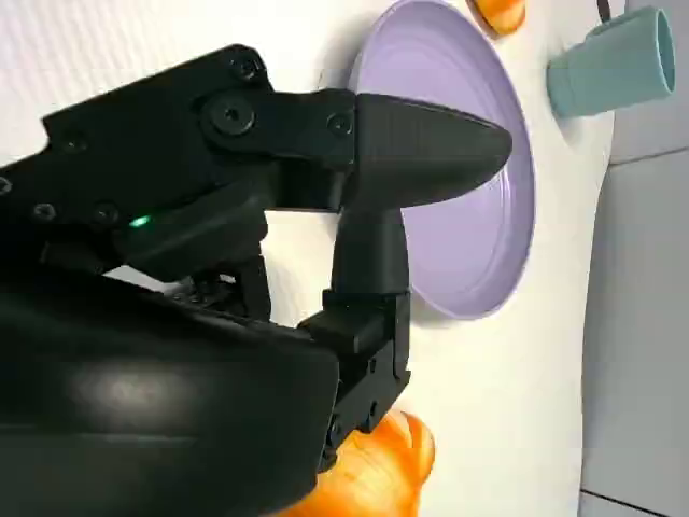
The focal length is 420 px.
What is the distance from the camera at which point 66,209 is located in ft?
0.214

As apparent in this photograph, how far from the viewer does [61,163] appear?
66 mm

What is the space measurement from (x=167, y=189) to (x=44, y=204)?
0.060 ft

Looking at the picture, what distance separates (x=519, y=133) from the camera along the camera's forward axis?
1.073 feet

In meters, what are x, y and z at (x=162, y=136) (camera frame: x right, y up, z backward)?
(-0.029, 0.019, -0.068)

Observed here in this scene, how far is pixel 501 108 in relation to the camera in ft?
1.057

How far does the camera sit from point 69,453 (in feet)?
0.158

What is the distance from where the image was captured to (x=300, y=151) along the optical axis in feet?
0.236

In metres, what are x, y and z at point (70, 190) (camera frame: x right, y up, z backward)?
(-0.043, 0.010, -0.065)

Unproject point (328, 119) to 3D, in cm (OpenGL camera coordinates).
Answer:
(-0.3, 2.4, -7.4)

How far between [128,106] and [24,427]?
1.91 inches

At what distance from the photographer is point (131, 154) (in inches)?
2.62

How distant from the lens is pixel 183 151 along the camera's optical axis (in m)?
0.068

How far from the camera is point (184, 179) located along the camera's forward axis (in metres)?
0.068
